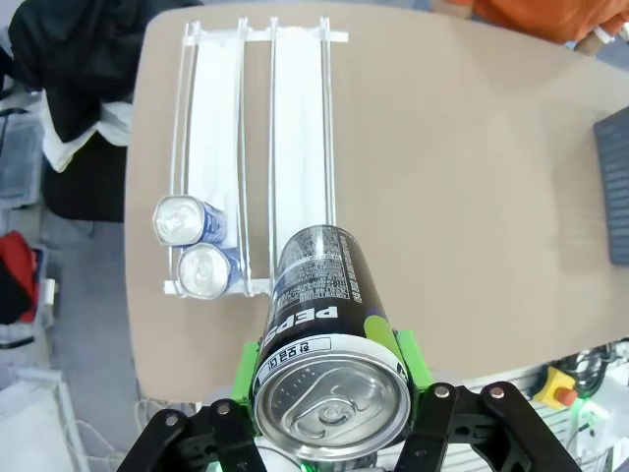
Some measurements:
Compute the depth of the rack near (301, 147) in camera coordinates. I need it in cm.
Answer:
45.7 cm.
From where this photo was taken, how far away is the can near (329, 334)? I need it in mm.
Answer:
114 mm.
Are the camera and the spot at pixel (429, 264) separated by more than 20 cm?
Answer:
Yep.
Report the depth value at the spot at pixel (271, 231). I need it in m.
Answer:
0.454 m.
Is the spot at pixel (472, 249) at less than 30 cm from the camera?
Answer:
Nope.
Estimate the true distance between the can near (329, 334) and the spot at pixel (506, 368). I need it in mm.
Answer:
505 mm.
